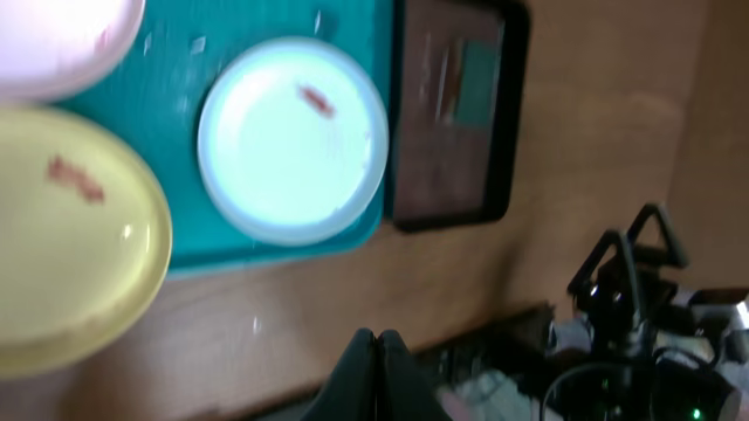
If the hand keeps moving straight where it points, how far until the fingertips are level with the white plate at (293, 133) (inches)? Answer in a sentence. The remaining forward travel before the fingers are even with the white plate at (293, 133) is 11.4 in.
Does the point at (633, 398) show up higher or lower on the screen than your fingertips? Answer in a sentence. The point at (633, 398) is lower in the image.
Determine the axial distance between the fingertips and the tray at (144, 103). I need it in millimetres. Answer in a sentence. The tray at (144, 103) lies ahead of the gripper tips, along the gripper axis, by 235 mm.
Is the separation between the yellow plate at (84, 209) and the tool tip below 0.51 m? Yes
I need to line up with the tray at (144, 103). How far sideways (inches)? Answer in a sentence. To be in line with the tray at (144, 103), the fingertips should slide 7.2 in to the left.
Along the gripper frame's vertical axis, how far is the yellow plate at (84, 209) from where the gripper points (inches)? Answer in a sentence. The up/down offset of the yellow plate at (84, 209) from the tool axis, in the tool frame, is 2.1 in down.
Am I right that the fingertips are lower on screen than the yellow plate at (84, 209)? Yes.
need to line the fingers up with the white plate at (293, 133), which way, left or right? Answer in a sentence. Relative to the end effector, the white plate at (293, 133) falls on the left.
